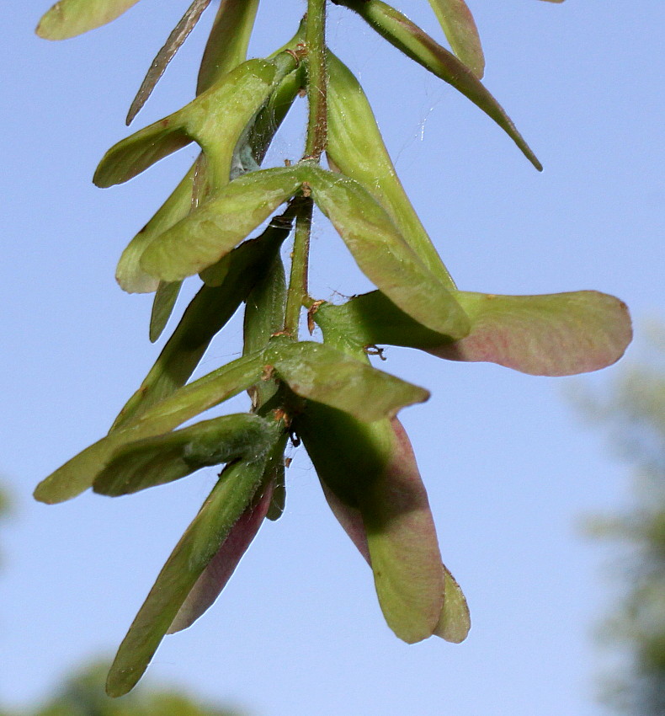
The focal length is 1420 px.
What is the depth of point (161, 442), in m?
0.15
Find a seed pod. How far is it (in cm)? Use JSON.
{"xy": [502, 328], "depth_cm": 15.8}
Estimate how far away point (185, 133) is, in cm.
18.0
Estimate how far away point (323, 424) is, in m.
0.16
